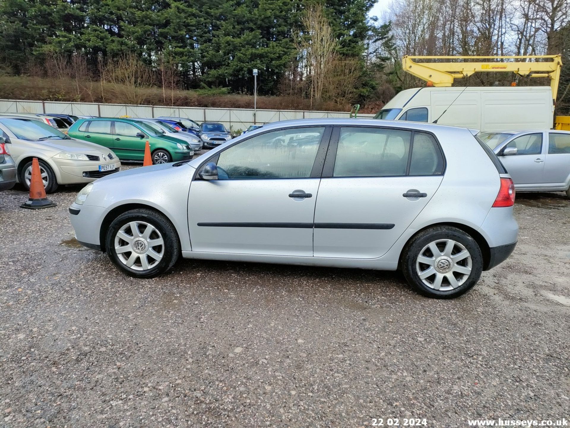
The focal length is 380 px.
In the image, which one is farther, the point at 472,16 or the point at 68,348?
the point at 472,16

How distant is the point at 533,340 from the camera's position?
2.86 metres

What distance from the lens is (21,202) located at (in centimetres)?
691

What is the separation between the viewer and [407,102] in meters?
11.0

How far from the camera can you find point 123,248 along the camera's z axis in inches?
146

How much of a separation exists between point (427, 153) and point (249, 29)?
40714mm

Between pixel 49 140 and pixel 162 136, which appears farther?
pixel 162 136

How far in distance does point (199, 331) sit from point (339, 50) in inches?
1433

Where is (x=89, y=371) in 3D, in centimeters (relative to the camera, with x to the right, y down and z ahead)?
(-125, 100, 240)

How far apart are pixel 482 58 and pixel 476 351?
12693 mm

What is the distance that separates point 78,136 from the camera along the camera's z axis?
38.6 ft

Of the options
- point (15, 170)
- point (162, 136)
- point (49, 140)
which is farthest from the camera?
point (162, 136)

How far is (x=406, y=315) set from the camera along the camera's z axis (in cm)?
320

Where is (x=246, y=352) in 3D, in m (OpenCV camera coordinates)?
(-0.27, 0.97, 2.64)

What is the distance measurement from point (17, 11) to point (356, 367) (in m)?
49.1

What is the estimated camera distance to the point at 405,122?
3688mm

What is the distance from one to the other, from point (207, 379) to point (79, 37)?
43805mm

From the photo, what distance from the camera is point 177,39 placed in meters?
39.1

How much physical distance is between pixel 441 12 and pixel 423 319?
34398 mm

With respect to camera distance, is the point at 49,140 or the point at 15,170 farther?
the point at 49,140

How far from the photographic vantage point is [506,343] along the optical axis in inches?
111

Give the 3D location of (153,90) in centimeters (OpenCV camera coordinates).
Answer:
(-1203, -1129, 3441)

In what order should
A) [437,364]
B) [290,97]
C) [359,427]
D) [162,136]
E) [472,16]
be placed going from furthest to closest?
[290,97] > [472,16] > [162,136] > [437,364] > [359,427]
